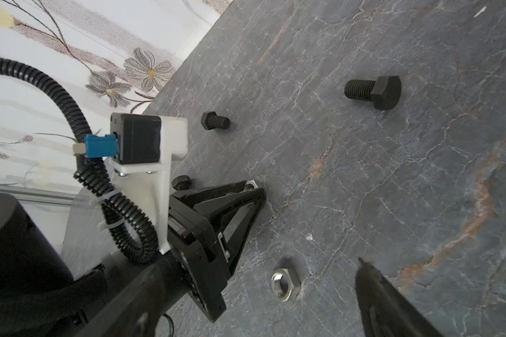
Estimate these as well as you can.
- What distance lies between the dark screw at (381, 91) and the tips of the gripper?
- The dark screw at (381, 91) lies roughly 15.0 cm from the fingertips.
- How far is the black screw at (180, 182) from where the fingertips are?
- From the fingertips, the distance to the black screw at (180, 182) comes to 26.6 cm.
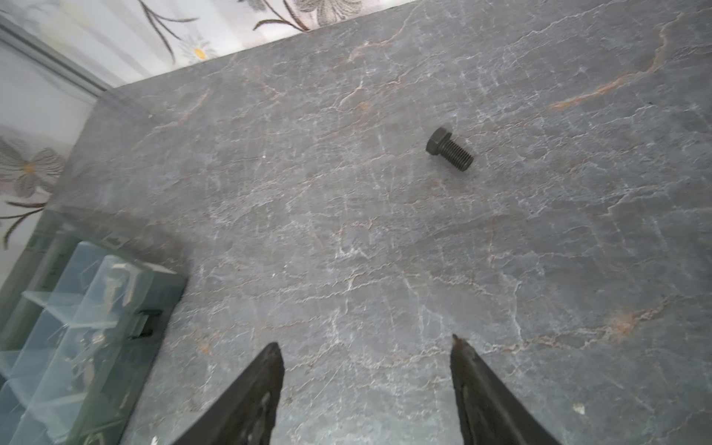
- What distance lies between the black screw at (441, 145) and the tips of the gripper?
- The black screw at (441, 145) lies roughly 18.5 cm from the fingertips.
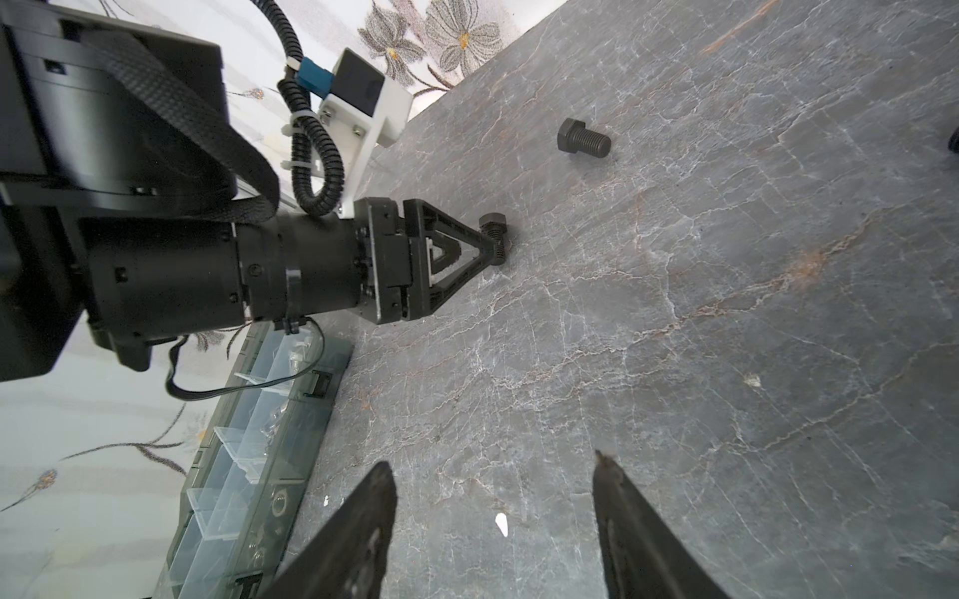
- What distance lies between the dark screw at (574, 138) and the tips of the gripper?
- The dark screw at (574, 138) lies roughly 24.8 cm from the fingertips.
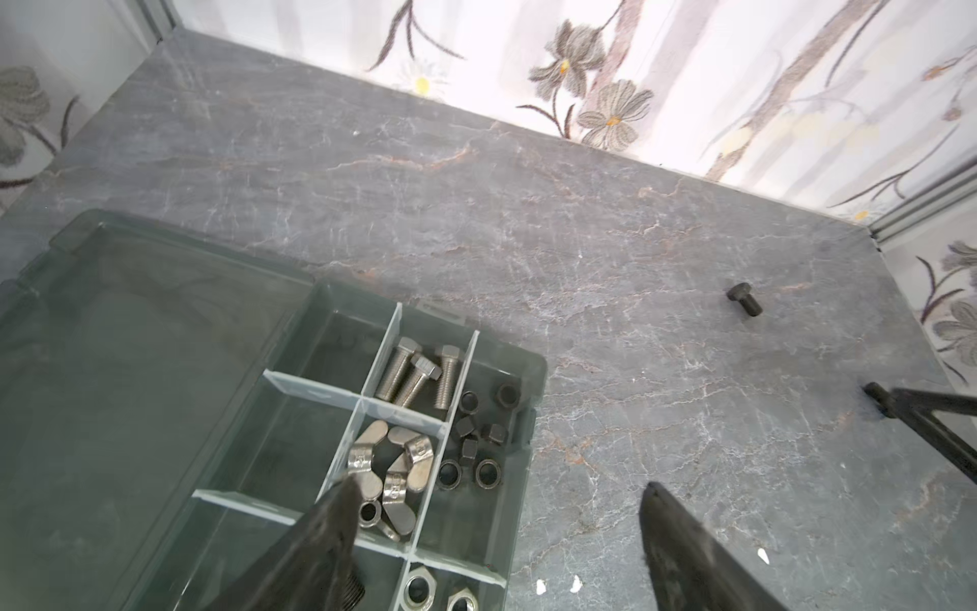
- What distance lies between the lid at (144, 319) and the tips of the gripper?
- The lid at (144, 319) lies roughly 33.2 cm from the fingertips.
